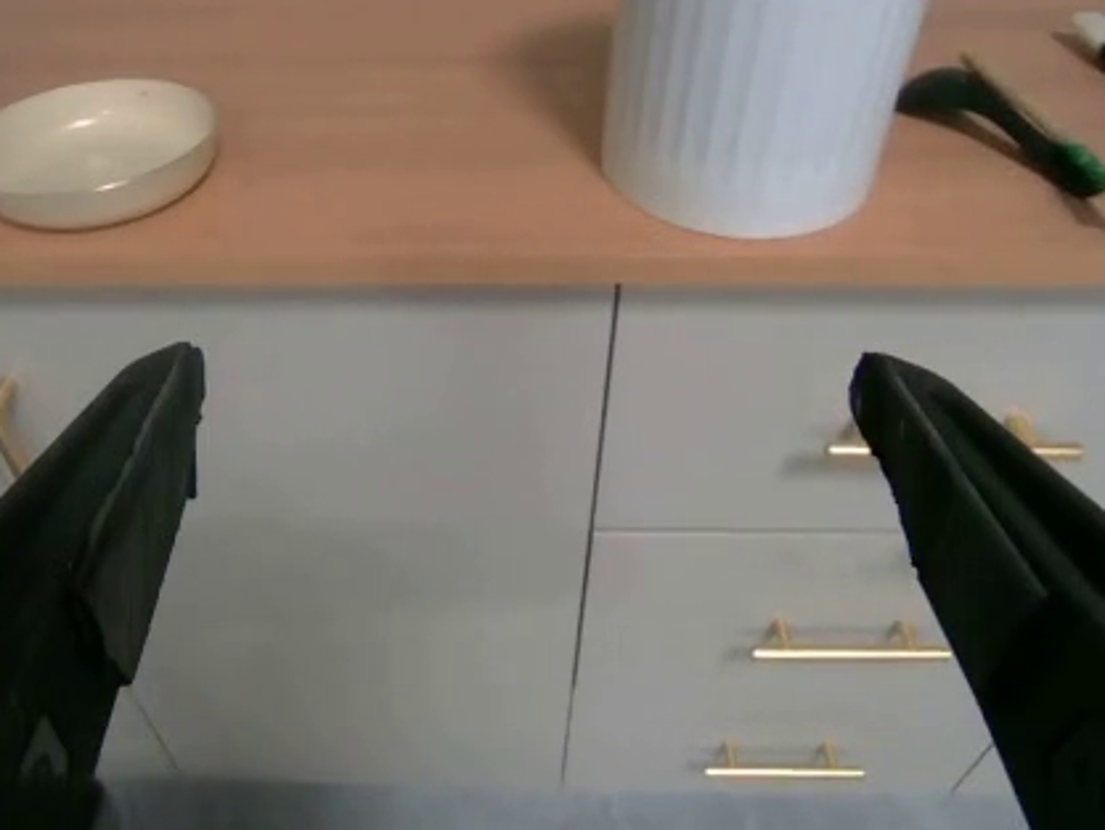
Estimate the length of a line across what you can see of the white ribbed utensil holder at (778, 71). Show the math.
Actual size ≈ 13.6 cm
Opposite edges: (612, 53), (896, 85)
Size in the image = √((896 − 612)² + (85 − 53)²) = 286 px
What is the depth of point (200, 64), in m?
0.554
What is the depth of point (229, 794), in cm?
94.2
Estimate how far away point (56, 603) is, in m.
0.081
